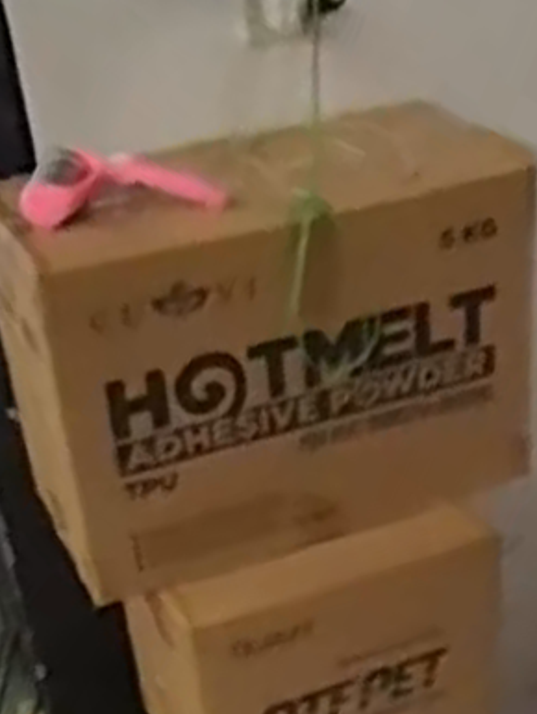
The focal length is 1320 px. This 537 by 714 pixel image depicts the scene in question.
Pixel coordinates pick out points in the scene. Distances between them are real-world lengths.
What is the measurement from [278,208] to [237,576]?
38.3cm

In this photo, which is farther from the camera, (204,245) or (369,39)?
(369,39)

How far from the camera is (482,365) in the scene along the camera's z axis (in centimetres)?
146.9

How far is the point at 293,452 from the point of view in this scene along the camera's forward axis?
1.425 m

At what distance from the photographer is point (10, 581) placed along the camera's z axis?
1731mm

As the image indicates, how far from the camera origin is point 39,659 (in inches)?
70.27

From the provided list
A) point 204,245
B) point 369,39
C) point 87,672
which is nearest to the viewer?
point 204,245

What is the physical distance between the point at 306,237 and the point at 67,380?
27.1 centimetres

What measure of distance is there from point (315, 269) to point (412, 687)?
0.513 metres

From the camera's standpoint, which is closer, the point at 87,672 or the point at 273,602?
the point at 273,602

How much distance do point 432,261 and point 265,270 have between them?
0.185 metres

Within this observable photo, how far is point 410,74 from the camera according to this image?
1.637 m

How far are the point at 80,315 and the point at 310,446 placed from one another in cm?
29.8

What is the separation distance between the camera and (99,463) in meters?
1.361

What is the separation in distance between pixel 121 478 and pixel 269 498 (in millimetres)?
173

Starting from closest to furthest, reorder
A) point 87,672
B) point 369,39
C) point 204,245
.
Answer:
point 204,245, point 369,39, point 87,672

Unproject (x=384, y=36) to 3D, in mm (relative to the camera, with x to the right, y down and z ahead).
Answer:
(135, -364, 1584)

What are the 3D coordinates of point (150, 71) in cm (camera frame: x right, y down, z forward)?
(-12.3, -29.9, 148.4)

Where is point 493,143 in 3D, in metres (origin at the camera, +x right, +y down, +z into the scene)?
(0.230, -0.215, 1.378)

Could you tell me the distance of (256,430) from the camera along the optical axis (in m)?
1.394

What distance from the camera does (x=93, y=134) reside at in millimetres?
1487

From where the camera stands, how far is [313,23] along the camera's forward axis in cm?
151.5

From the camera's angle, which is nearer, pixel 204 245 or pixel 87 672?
pixel 204 245
